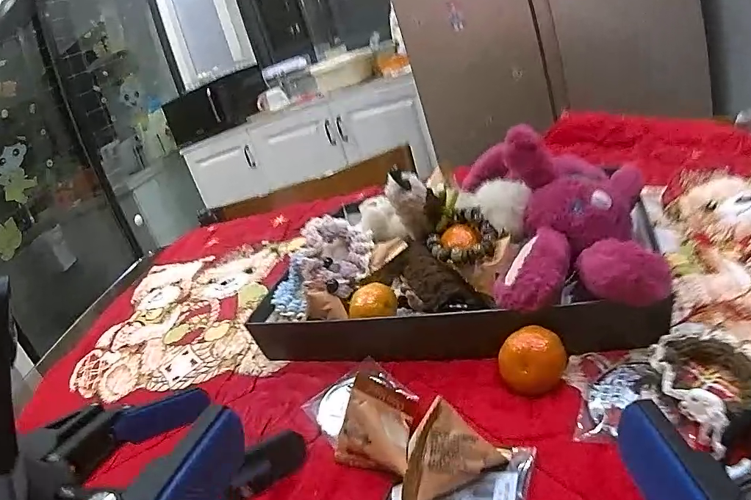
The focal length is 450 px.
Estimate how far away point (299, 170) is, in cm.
194.2
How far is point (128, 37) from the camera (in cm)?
175.3
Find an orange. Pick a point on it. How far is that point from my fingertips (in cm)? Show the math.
Where the fingertips would meet: pixel (435, 397), depth: about 12.9 cm
Orange: pixel (532, 357), depth: about 24.4 cm
Ahead = object depth - fingertip depth = 24.4 - 12.9 = 11.5 cm
Right of the fingertips: about 5.5 cm
Down from the fingertips: about 1.0 cm
Straight-line distance = sqrt(ahead^2 + right^2 + down^2) = sqrt(11.5^2 + 5.5^2 + 1.0^2) = 12.8 cm
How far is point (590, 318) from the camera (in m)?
0.251
